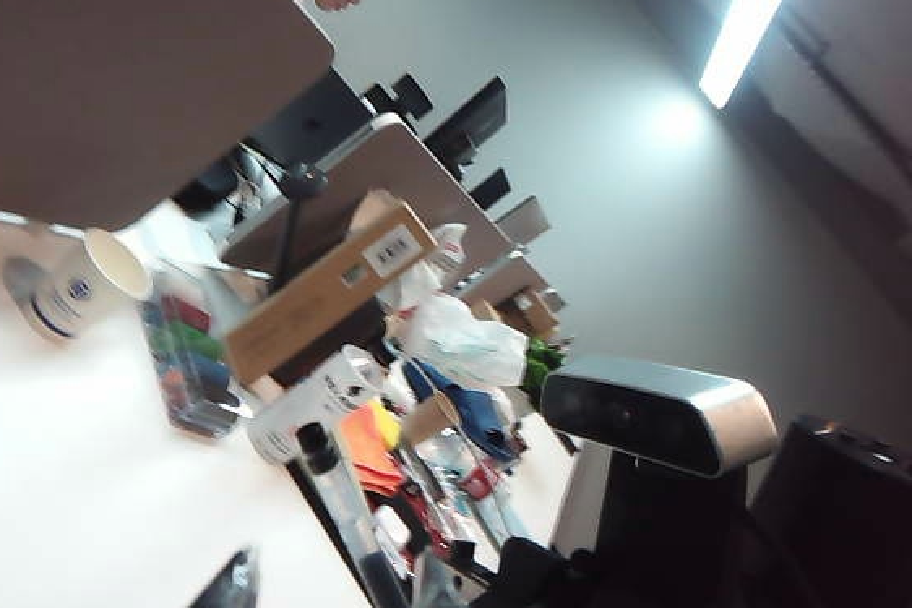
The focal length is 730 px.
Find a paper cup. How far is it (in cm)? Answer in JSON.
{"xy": [98, 276], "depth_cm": 61.7}
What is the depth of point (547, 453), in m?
2.586
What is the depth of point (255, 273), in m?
1.164
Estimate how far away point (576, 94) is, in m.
4.619
